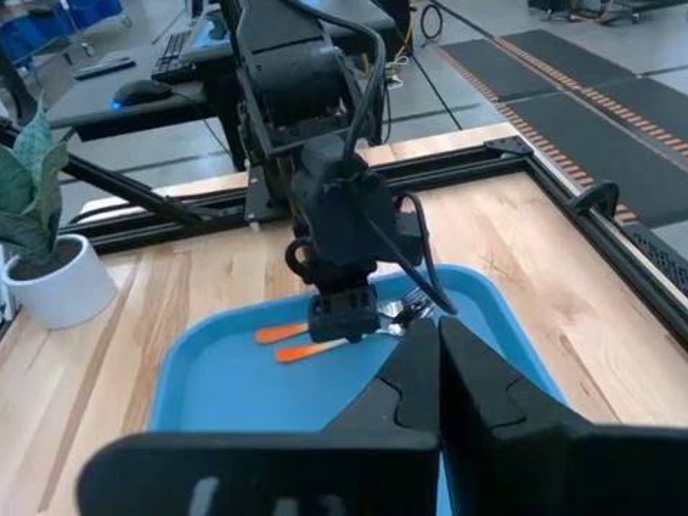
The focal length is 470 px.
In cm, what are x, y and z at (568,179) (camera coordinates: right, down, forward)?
(32.1, -11.2, 64.0)

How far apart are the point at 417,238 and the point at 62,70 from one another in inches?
200.51

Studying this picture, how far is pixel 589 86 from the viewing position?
3014 mm

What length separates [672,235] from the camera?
178.6cm

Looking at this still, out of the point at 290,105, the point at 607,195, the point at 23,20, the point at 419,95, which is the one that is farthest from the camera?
the point at 23,20

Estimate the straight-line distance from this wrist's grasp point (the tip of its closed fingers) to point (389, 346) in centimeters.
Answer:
37.9

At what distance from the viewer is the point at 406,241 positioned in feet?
1.277

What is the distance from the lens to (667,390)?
0.383m

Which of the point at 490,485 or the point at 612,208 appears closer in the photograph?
the point at 490,485

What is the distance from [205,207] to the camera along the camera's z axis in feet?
2.425

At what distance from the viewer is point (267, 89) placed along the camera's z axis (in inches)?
12.87

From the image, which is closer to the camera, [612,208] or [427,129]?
[612,208]

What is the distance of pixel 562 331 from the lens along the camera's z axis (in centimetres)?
45.4

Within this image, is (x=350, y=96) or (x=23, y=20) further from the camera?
(x=23, y=20)

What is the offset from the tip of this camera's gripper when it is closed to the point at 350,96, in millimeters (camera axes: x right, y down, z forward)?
(-15, -138, 237)

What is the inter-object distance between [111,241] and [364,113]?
53.7cm

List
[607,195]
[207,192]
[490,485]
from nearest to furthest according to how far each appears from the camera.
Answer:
1. [490,485]
2. [607,195]
3. [207,192]

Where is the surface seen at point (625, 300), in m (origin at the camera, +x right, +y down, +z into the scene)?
(0.300, 0.045, 0.469)

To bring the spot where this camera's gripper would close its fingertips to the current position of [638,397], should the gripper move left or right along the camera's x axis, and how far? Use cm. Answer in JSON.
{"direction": "right", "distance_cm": 23.8}

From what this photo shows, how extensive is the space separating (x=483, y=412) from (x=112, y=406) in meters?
0.510

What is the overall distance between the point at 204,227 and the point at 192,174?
2.251 meters

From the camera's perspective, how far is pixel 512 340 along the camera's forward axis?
0.433m

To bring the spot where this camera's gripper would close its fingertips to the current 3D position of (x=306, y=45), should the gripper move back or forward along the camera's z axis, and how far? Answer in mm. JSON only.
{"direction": "forward", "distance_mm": 231}

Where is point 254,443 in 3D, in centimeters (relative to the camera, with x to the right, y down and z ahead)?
(-0.7, 1.4, 3.5)

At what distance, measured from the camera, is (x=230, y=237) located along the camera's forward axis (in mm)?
695

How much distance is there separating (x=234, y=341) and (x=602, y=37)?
14.339ft
